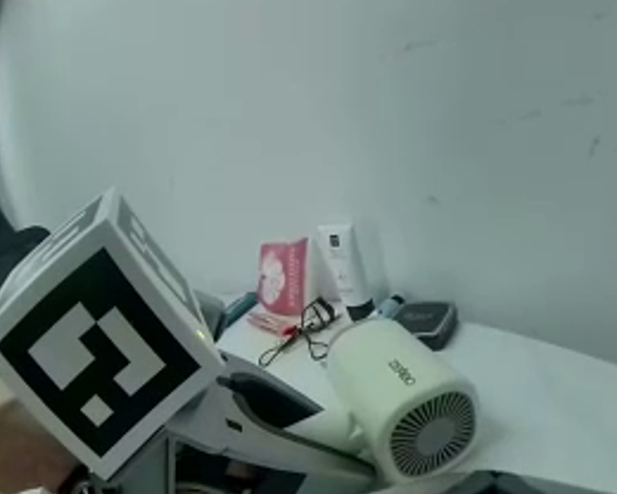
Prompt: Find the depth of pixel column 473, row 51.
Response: About 10.5 inches

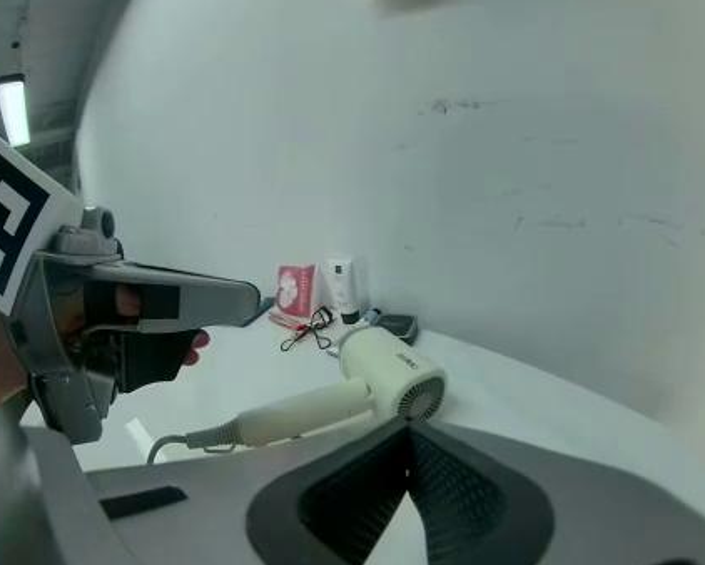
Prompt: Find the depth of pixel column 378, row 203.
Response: About 14.4 inches

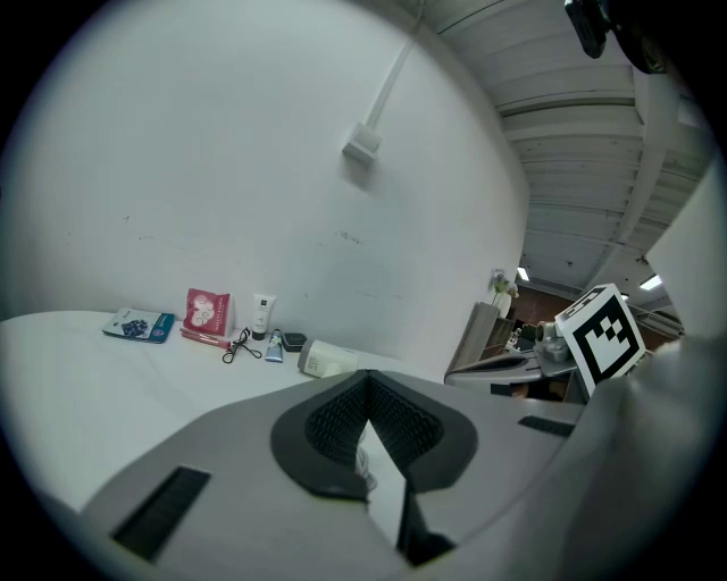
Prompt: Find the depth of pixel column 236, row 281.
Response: About 13.8 inches

